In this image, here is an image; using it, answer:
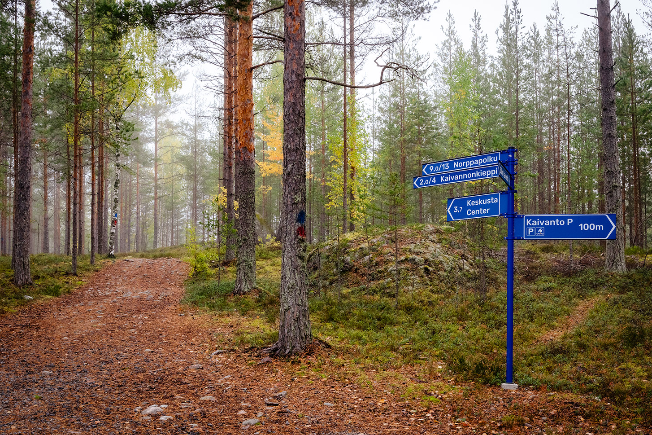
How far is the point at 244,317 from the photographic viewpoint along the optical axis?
9593mm

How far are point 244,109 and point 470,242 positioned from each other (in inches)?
346

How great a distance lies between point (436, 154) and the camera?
88.2 feet

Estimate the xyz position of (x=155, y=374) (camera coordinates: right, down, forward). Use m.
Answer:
(-2.74, 2.53, 5.90)

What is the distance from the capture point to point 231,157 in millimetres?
16302

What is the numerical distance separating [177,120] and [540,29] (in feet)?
115

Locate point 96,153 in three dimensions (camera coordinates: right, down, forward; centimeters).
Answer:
(-1696, -472, 2706)

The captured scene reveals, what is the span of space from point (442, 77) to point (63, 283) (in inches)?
1208

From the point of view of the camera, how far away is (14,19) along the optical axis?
55.1ft

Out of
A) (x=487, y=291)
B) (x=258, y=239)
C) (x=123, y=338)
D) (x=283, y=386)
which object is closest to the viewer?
(x=283, y=386)

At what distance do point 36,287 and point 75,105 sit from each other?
7.14 m

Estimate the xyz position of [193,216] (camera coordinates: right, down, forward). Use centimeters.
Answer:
(-1382, -13, 3844)

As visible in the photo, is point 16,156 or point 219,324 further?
point 16,156

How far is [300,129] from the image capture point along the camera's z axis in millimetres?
6682

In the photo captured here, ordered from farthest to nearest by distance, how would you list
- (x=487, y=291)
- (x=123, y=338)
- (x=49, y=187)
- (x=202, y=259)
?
(x=49, y=187) > (x=202, y=259) > (x=487, y=291) > (x=123, y=338)

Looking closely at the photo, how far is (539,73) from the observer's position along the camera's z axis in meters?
32.3

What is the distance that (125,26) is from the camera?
29.1ft

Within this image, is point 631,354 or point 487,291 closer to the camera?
point 631,354

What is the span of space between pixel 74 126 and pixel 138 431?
1643cm

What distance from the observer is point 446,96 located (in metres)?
32.0

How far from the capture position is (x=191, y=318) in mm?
9825

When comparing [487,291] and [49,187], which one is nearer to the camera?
[487,291]

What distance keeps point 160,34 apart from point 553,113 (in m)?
31.0
